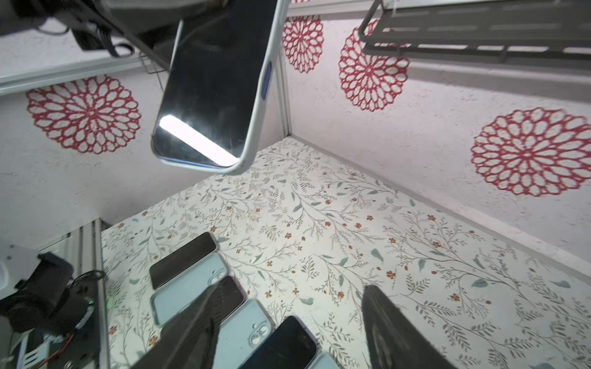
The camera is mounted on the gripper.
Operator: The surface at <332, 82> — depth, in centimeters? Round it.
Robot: Somewhere near 68 centimeters.
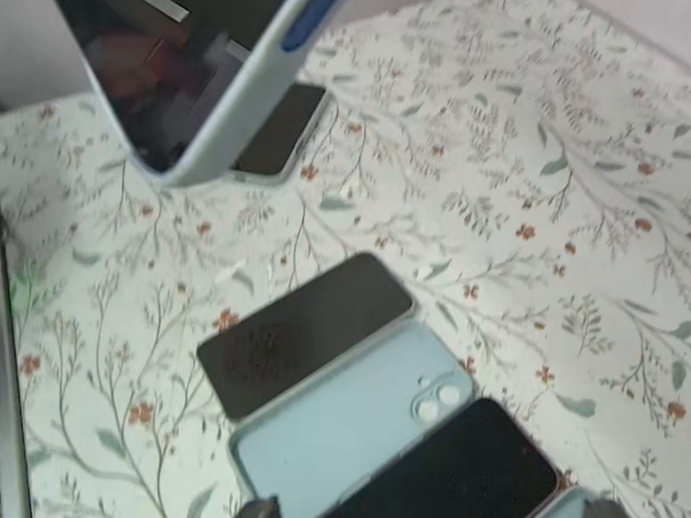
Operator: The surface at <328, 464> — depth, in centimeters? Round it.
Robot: Somewhere near 38 centimeters.
